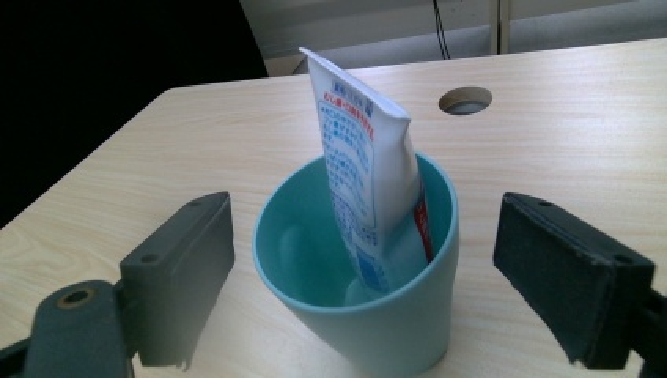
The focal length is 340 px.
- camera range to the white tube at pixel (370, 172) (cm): 11
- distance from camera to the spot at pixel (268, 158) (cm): 37
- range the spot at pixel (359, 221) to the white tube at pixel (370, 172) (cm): 2
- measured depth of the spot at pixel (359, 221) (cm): 13
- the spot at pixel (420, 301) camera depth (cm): 12
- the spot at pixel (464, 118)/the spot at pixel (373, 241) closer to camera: spot at pixel (373, 241)
